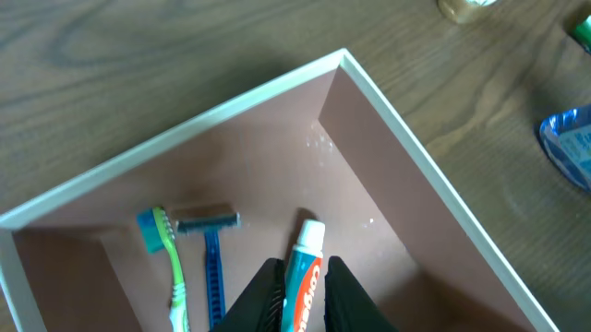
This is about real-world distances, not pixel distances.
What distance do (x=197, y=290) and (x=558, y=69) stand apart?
1.291 ft

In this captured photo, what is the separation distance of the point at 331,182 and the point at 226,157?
0.278ft

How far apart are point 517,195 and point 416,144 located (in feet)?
0.541

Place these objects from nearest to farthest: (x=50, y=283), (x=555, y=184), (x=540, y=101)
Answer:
(x=50, y=283), (x=555, y=184), (x=540, y=101)

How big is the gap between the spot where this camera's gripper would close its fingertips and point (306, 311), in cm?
11.5

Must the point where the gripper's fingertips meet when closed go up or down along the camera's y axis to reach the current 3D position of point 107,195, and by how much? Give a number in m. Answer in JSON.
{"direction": "up", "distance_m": 0.018}

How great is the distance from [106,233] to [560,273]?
13.68 inches

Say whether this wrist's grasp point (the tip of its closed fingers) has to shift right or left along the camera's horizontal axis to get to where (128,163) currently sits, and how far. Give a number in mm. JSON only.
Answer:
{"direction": "left", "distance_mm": 81}

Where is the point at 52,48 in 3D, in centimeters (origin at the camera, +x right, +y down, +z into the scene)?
(-20.5, -9.9, 24.7)

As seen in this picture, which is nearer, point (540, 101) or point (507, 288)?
point (507, 288)

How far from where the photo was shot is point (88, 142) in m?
0.229

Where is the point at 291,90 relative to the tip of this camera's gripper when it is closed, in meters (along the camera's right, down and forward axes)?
(-0.003, -0.076, 0.074)

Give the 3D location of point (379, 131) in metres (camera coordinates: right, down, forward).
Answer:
(0.048, -0.021, 0.177)

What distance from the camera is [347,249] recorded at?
0.225 m

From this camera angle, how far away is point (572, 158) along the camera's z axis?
246 millimetres

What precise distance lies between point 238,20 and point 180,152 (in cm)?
17.2

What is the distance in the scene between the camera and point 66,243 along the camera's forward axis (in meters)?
0.161

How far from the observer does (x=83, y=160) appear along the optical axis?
225 millimetres

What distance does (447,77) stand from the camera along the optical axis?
0.929 ft

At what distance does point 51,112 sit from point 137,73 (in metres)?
0.071

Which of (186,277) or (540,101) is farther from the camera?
(540,101)

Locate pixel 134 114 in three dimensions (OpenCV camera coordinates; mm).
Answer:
(-131, -42, 239)

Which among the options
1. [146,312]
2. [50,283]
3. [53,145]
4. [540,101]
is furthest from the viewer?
[540,101]

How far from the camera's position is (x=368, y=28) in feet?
0.953

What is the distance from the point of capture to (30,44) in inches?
9.70

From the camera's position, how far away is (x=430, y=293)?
0.221 meters
